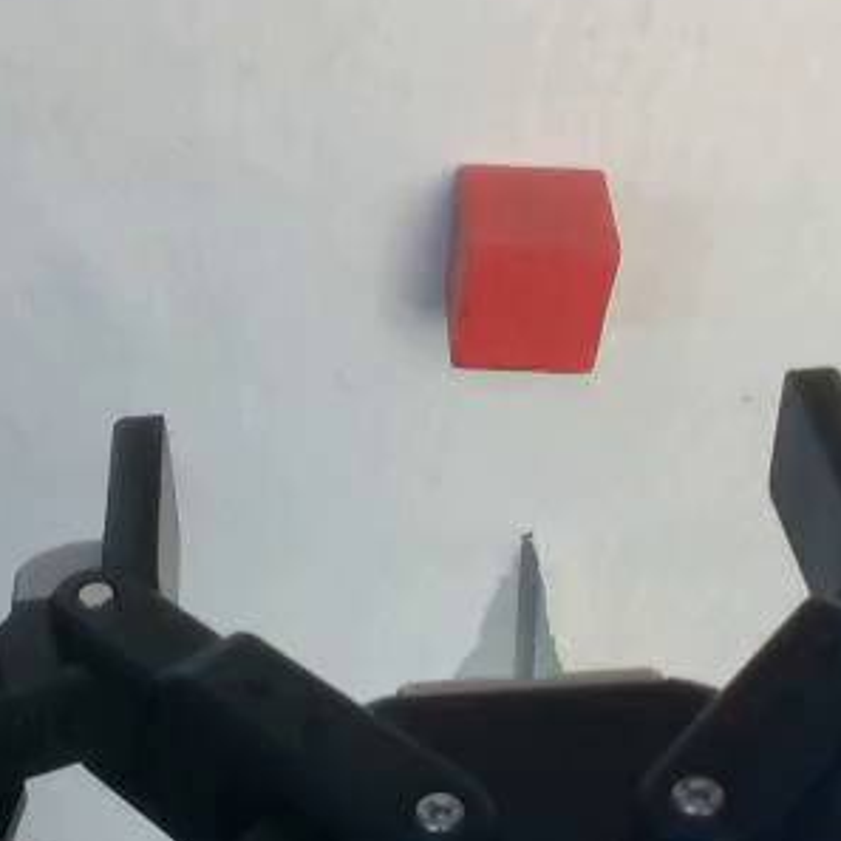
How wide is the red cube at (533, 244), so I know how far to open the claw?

The real width of the red cube at (533, 244) is roughly 5.2cm.

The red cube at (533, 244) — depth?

From the viewpoint of this photo, the red cube at (533, 244) is 55.2cm away.

